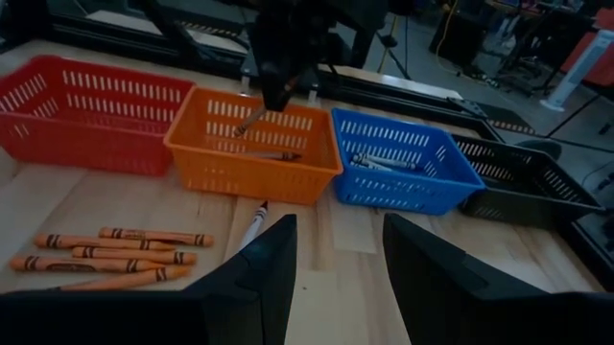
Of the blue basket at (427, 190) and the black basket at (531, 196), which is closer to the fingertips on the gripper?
The blue basket.
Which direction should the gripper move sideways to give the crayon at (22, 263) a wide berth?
Right.
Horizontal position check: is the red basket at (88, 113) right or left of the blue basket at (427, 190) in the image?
Left.
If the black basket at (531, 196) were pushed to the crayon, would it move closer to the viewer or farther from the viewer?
Closer.
